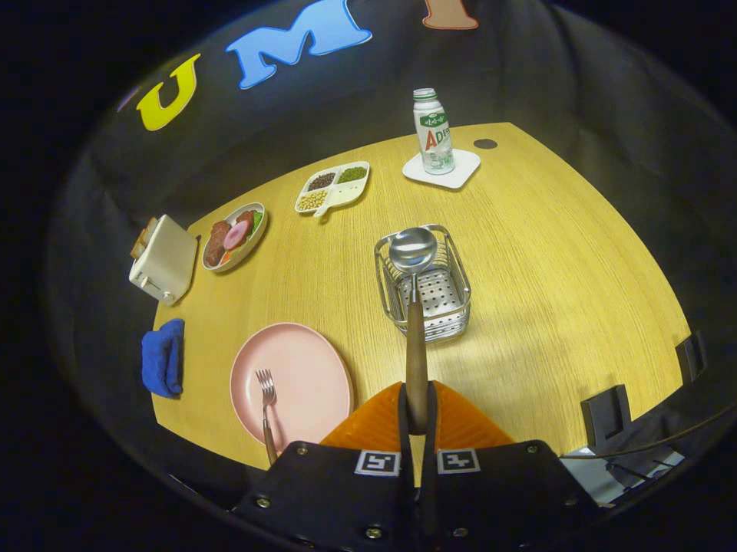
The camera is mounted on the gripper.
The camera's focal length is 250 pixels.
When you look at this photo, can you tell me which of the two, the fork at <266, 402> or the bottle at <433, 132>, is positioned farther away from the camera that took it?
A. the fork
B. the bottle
B. the bottle
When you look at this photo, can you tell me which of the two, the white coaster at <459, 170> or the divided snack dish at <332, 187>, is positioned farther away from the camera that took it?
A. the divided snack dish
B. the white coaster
A. the divided snack dish
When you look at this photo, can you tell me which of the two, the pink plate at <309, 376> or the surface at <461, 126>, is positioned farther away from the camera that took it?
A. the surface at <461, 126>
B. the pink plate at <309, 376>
A. the surface at <461, 126>
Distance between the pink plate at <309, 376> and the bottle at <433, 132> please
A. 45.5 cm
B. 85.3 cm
A. 45.5 cm
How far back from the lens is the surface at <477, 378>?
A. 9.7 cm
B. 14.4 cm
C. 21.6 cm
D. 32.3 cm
C. 21.6 cm
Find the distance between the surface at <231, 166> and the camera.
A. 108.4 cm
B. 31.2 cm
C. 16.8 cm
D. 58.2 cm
D. 58.2 cm
